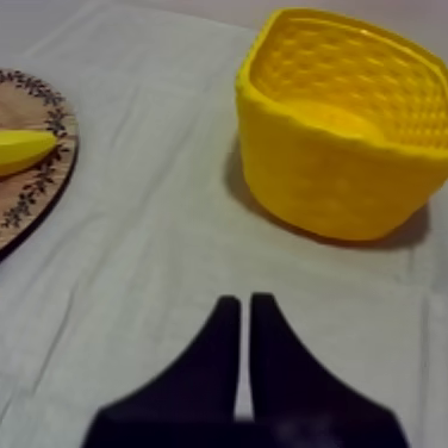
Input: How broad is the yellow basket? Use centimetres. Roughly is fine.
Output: 16 centimeters
